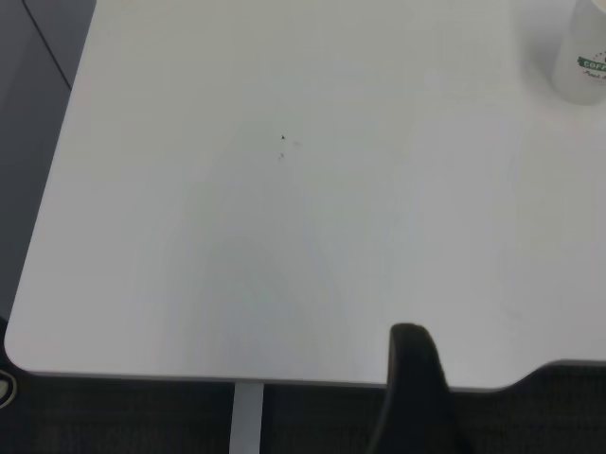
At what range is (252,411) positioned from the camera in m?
1.30

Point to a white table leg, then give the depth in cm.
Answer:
(249, 416), 129.4 cm

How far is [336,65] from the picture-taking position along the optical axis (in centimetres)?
63.0

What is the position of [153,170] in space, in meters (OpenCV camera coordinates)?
(-0.153, -0.062, 0.572)

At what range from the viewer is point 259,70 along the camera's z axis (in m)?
0.63

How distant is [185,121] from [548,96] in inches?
14.86

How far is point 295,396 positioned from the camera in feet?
4.30

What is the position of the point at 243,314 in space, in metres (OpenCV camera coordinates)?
(-0.057, 0.071, 0.506)

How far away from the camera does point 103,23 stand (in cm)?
66.1

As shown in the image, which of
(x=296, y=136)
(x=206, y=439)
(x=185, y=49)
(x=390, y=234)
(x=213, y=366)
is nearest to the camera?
(x=213, y=366)

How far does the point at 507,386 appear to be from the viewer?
478 millimetres

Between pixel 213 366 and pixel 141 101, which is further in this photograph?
pixel 141 101

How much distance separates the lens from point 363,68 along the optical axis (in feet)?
2.06

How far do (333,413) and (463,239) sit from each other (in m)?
0.86

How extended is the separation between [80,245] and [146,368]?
136 millimetres

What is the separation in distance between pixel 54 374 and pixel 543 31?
0.60 meters

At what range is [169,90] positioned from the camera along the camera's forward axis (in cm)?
61.7

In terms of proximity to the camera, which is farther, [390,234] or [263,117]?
[263,117]
